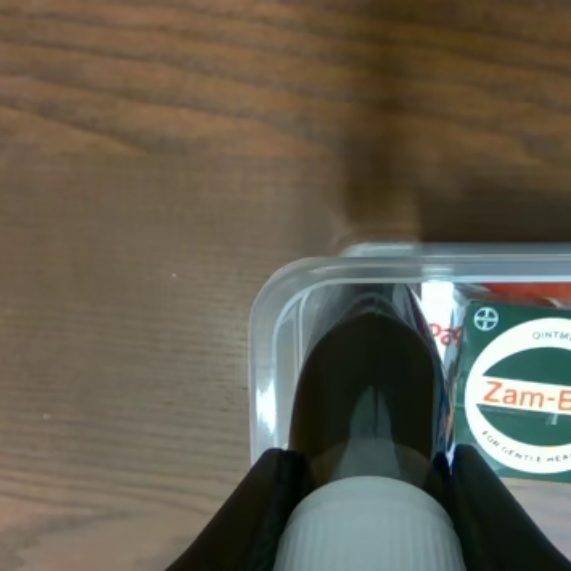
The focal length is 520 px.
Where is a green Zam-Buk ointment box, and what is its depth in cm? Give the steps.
Pixel: (547, 359)
Opposite edges: (536, 478), (553, 303)
Size in the image = sqrt((553 - 536)**2 + (478 - 303)**2) = 176 px
True size ~ 6.7 cm
Distance = focal length * true size / size in the image = 520 * 6.7 / 176 = 19.8 cm
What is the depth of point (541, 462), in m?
0.193
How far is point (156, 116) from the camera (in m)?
0.222
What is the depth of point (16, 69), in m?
0.220
